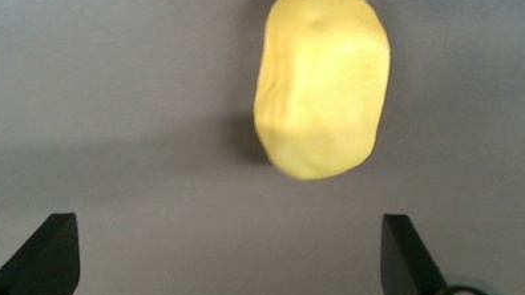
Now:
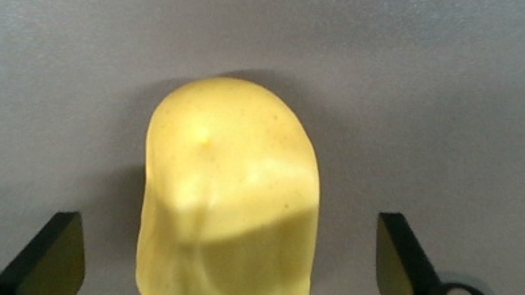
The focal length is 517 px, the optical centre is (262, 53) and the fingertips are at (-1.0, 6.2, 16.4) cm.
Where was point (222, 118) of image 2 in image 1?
[328, 6]
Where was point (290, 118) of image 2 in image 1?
[373, 14]
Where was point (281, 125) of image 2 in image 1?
[366, 13]
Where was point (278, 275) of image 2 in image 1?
[360, 112]
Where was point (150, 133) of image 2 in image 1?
[271, 17]
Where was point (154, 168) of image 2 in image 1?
[276, 39]
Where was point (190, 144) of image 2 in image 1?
[306, 21]
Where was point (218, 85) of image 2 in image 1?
out of view
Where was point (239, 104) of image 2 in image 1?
out of view
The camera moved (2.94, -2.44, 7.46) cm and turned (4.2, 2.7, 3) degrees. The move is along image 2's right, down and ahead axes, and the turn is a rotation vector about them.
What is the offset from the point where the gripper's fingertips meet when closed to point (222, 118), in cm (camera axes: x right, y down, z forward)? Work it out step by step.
In image 1: (328, 6)
Lens distortion: small
Corrected for the turn = (328, 6) rotated by (-4.2, -2.7, -3) degrees = (302, 41)
Parallax in x = 302 − 222 = 80 px
Pixels from centre = 302 − 262 = 40 px
Depth = (focal length × move right − pixels from centre × move ahead) ÷ parallax = (517 × 2.94 − 40 × 7.46) ÷ 80 = (1519.98 − 298.4) ÷ 80 = 1221.58 ÷ 80 = 15.3 cm
Right of the camera = (x − centre x) × depth ÷ focal length = (222 − 262) × 15.3 ÷ 517 = -1.2 cm
Down from the camera = (y − centre y) × depth ÷ focal length = (118 − 53) × 15.3 ÷ 517 = 1.9 cm
Offset = (right, down, depth) − fingertips = (-1.2, 1.9, 15.3) − (-1.0, 6.2, 16.4) = (-0.2, -4.3, -1.1) cm
Between the fingers? no
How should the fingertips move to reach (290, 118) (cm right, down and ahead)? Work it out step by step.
In image 1: (373, 14)
Lens distortion: small
Corrected for the turn = (373, 14) rotated by (-4.2, -2.7, -3) degrees = (346, 47)
Parallax in y = 47 − 118 = -71 px
Pixels from centre = 47 − 53 = -6 px
Depth = (focal length × move down − pixels from centre × move ahead) ÷ parallax = (517 × (-2.44) − (-6) × 7.46) ÷ (-71) = (-1261.48 − (-44.76)) ÷ (-71) = -1216.72 ÷ (-71) = 17.1 cm
Right of the camera = (x − centre x) × depth ÷ focal length = (290 − 262) × 17.1 ÷ 517 = 0.9 cm
Down from the camera = (y − centre y) × depth ÷ focal length = (118 − 53) × 17.1 ÷ 517 = 2.1 cm
Offset = (right, down, depth) − fingertips = (0.9, 2.1, 17.1) − (-1.0, 6.2, 16.4) = (1.9, -4.1, 0.7) cm
Between the fingers? no
